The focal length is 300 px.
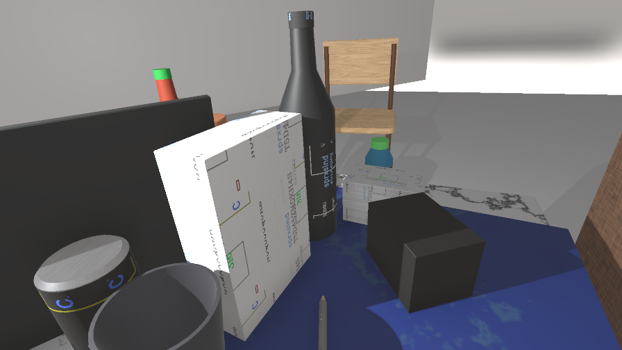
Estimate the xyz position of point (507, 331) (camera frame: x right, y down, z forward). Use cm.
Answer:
(19.7, 15.7, 29.7)

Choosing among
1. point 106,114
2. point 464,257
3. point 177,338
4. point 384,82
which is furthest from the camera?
point 384,82

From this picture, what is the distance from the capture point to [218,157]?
22.7 cm

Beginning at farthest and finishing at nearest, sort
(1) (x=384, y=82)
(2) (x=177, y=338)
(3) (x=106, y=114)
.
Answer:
(1) (x=384, y=82), (2) (x=177, y=338), (3) (x=106, y=114)

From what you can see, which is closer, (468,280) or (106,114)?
(106,114)

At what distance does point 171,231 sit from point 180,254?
0.039 metres

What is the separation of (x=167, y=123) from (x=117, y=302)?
0.159 metres

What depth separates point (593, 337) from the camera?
0.944 feet

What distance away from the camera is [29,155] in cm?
23.5

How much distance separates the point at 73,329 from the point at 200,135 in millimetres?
186

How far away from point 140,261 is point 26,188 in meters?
0.132

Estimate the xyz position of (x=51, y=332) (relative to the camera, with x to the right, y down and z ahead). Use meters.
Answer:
(-0.271, 0.164, 0.310)

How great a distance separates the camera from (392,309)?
1.075ft

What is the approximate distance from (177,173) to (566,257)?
1.552ft

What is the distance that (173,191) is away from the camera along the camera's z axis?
250 millimetres

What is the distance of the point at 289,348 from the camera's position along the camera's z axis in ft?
0.962

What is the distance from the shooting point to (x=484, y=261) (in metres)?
0.386

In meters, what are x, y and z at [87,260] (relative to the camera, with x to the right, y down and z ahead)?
(-0.181, 0.070, 0.241)

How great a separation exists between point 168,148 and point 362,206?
0.985 feet

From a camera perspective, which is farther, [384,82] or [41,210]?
[384,82]

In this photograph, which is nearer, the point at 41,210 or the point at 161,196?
the point at 41,210

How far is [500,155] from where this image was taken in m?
2.208

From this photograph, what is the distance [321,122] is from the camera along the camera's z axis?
0.368 metres
